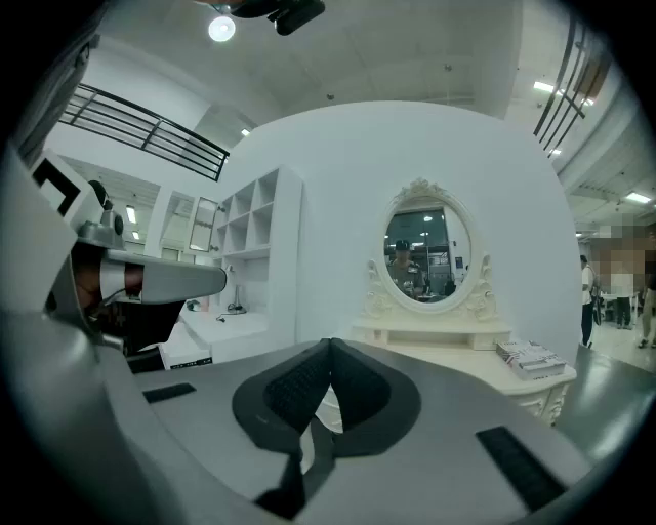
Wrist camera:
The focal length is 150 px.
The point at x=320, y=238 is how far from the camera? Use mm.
~1046 mm
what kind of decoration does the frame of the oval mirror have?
it has ornate carved scrollwork, especially at the top and lower sides.
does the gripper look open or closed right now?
the fingertips are together at the far end, so it looks closed.
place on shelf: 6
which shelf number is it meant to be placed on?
shelf 6
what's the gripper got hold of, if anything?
nothing that i can see
